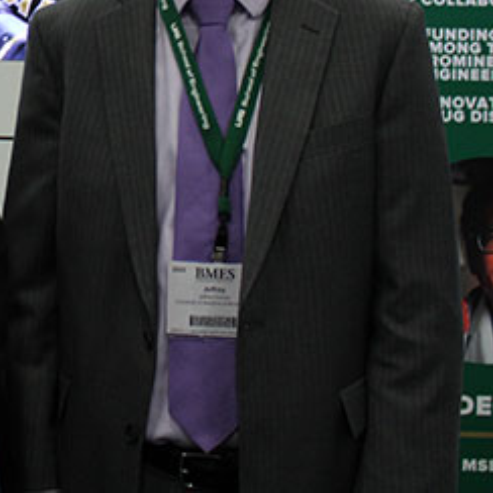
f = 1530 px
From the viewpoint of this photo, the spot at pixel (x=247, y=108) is 172 cm away.
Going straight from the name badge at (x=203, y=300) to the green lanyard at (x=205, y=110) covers 21 cm.
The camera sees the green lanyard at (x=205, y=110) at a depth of 173 cm.
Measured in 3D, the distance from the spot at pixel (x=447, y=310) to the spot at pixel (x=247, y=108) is 31 cm.
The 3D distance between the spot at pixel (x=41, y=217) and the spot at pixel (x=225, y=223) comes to 24 cm.
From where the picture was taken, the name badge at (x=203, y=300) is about 168 cm away.
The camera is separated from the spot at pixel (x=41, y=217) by 180 cm.
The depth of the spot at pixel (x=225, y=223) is 168 cm.
